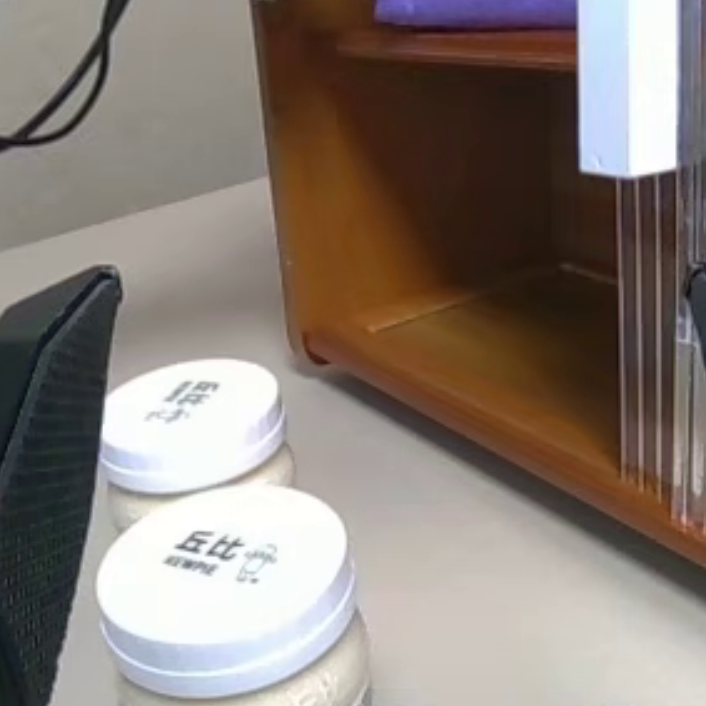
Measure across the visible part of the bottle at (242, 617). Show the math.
Physical size ≈ 4.9 cm
Edge pixels: (105, 637), (355, 601)
Apparent size = √((355 - 105)² + (637 - 601)²) = 253 px
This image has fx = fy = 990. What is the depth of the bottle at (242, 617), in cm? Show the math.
Distance = focal length · physical size / apparent size = 990 · 4.9 / 253 = 19.2 cm
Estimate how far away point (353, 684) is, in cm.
19.8
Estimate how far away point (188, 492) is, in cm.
25.6
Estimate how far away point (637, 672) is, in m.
0.274
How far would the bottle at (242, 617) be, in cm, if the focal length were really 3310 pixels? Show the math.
Distance = focal length · physical size / apparent size = 3310 · 4.9 / 253 = 64.1 cm
